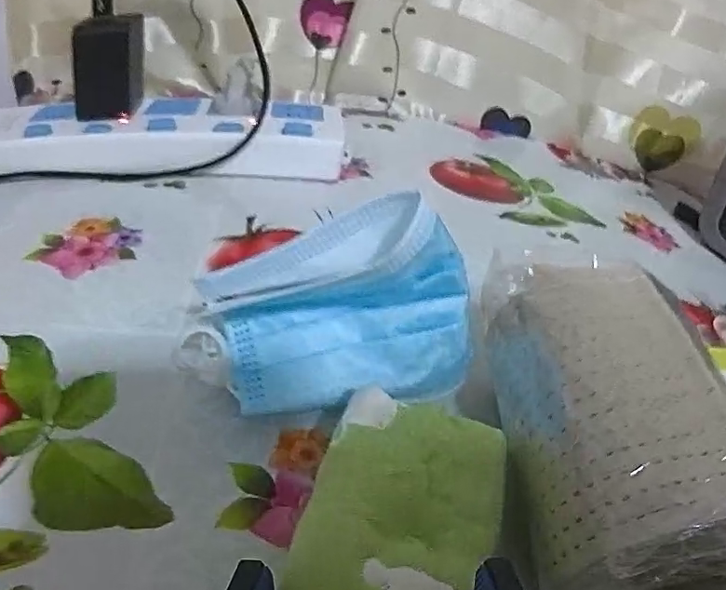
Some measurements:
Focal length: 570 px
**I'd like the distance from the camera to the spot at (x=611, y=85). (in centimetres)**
44

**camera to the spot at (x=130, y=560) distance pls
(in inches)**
6

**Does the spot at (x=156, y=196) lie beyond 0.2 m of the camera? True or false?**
true

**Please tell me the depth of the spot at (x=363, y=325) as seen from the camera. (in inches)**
7

